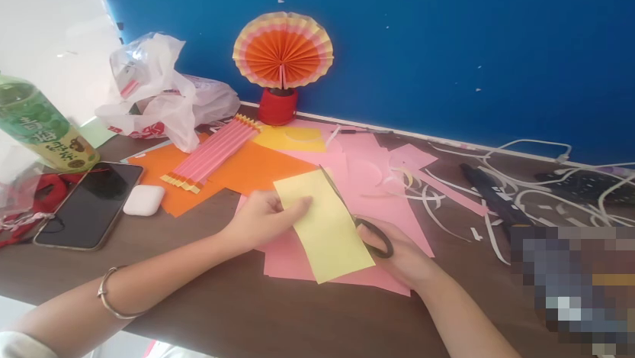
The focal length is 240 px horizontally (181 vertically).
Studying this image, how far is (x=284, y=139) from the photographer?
444 millimetres

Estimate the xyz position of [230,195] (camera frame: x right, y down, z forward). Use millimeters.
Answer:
(-129, 35, 354)

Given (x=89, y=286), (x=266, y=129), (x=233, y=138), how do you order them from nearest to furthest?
(x=89, y=286)
(x=233, y=138)
(x=266, y=129)

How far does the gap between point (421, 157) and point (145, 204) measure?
485mm

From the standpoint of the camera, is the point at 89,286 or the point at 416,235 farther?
the point at 416,235

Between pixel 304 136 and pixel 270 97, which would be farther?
pixel 304 136

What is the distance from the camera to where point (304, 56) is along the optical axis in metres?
0.328

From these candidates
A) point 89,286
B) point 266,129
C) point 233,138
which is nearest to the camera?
point 89,286

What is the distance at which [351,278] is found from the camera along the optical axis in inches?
11.69

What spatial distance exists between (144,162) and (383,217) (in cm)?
38.4

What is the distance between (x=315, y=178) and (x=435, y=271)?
0.548 feet

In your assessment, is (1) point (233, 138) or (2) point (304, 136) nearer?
(1) point (233, 138)

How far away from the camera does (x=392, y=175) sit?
46.0 centimetres

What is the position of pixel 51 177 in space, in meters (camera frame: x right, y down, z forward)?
(-0.364, 0.003, 0.262)

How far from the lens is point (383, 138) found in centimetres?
52.9

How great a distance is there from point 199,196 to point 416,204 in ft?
1.098

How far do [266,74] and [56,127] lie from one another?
0.305 metres

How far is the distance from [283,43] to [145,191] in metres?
0.332

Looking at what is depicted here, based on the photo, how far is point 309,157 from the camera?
0.435 m

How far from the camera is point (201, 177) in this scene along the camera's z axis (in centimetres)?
34.5

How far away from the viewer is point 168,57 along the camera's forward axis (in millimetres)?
224

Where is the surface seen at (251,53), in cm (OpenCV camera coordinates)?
(-9.0, -23.8, 31.0)

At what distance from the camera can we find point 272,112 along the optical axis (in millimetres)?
436
